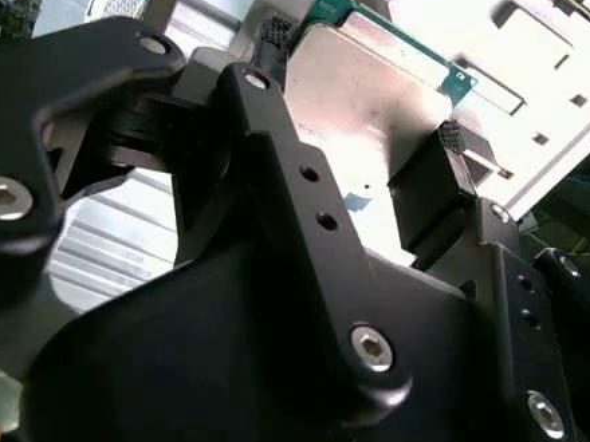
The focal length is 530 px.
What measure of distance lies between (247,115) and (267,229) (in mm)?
25

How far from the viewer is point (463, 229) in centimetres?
12.9

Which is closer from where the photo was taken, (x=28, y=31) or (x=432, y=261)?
(x=432, y=261)

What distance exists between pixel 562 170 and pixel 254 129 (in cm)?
40.2

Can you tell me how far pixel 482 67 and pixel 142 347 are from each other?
0.360m

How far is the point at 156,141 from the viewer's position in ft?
0.374

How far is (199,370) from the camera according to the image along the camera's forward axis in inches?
2.55

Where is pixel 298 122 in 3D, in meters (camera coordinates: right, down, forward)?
(0.001, -0.027, 0.147)

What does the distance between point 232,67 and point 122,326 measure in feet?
0.221

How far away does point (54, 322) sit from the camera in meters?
0.068

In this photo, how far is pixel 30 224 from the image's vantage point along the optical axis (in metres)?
0.063

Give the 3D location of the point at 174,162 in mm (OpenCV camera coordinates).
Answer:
(-27, -13, 119)

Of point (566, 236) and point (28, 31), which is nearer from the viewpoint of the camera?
point (28, 31)

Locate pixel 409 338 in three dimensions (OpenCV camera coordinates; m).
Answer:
(0.018, 0.019, 0.085)

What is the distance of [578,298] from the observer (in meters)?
0.116

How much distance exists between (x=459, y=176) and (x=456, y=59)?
25.7cm

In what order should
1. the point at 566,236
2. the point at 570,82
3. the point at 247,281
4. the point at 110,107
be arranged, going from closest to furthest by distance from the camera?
the point at 247,281
the point at 110,107
the point at 570,82
the point at 566,236

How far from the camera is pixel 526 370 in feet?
0.268

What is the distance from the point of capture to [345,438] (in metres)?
0.066

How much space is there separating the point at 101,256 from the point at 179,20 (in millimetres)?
232

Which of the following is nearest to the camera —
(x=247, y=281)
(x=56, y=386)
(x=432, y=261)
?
(x=56, y=386)

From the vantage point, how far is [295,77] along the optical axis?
0.460ft
